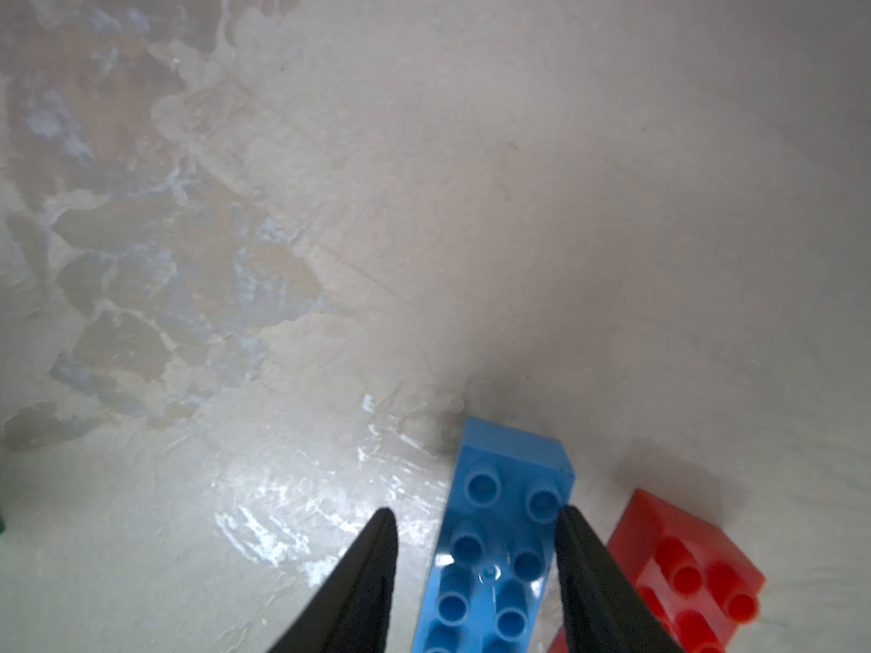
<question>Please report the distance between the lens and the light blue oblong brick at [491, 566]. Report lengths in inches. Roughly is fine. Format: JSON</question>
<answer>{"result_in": 4}</answer>
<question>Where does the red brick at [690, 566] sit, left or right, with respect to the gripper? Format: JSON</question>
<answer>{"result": "right"}</answer>
